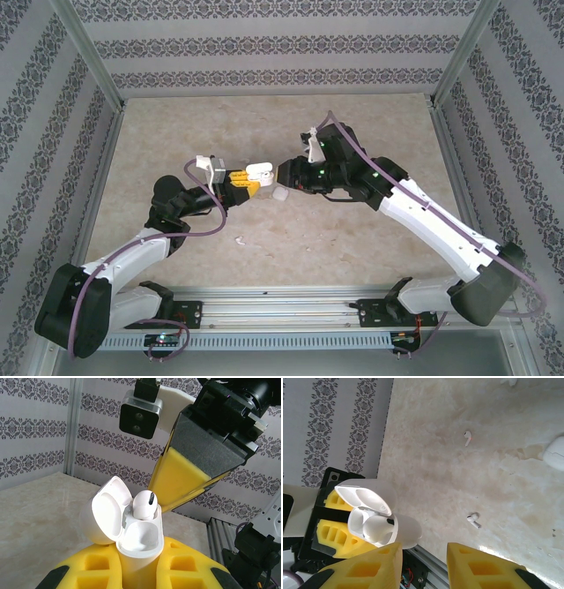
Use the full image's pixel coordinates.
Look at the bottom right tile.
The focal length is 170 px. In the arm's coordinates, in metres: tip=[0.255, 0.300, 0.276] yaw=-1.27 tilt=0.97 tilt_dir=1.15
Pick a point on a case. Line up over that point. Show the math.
Case: pixel (377, 523)
Where the gripper would land: (547, 521)
Error right in the image ≈ -0.022 m
Error up in the image ≈ 0.014 m
Image right, in the arm's axes = (cos(yaw), sin(yaw)) = (cos(-1.27), sin(-1.27)) = (0.296, -0.955)
Image up, in the arm's axes = (-sin(yaw), cos(yaw)) = (0.955, 0.296)
Move = error right × image right + error up × image up = -0.022 × (0.296, -0.955) + 0.014 × (0.955, 0.296) = (0.007, 0.025) m
Goal = tip + move = (0.255, 0.300) + (0.007, 0.025) = (0.262, 0.325) m
Length of the move = √(0.007² + 0.025²) = 0.026 m
Lined up already (within 0.02 m)? 0.026 ≥ 0.02, so no
